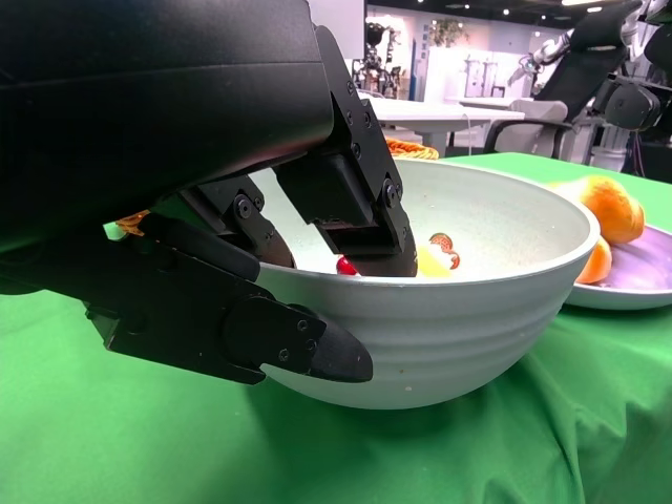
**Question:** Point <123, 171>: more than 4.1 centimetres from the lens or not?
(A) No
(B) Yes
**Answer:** B

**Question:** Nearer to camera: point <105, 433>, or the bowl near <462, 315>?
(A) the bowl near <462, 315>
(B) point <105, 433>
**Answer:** A

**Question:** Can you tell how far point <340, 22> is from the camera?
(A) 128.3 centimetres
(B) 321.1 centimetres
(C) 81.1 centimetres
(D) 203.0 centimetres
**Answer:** A

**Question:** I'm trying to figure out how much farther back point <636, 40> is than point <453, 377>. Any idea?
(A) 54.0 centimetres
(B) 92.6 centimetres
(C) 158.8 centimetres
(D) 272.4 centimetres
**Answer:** C

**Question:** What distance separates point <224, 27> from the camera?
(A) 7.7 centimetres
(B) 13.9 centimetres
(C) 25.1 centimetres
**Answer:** A

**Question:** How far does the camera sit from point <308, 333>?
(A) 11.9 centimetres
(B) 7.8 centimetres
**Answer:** A

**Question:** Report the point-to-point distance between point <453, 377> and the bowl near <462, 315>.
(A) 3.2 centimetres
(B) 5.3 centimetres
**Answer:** A

